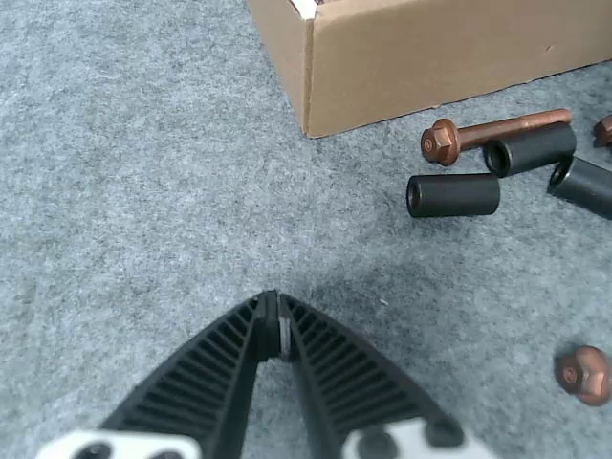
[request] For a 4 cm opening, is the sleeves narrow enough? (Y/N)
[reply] Y
